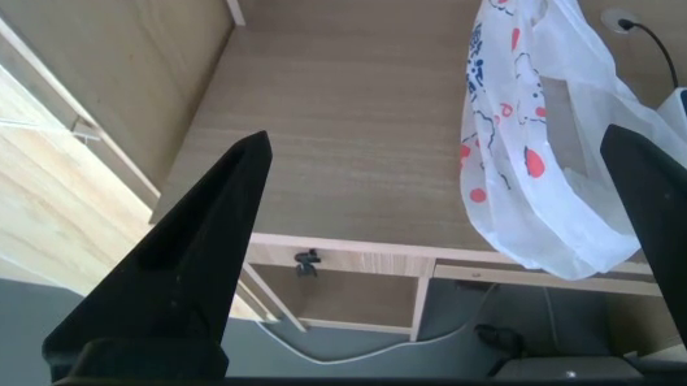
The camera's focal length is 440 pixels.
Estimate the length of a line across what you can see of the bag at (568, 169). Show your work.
True span ≈ 27.4 cm
Edge pixels: (472, 34), (630, 255)
Span in pixels = √((630 - 472)² + (255 - 34)²) = 272 px
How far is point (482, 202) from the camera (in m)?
0.416
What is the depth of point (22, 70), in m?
0.333
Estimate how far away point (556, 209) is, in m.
0.374
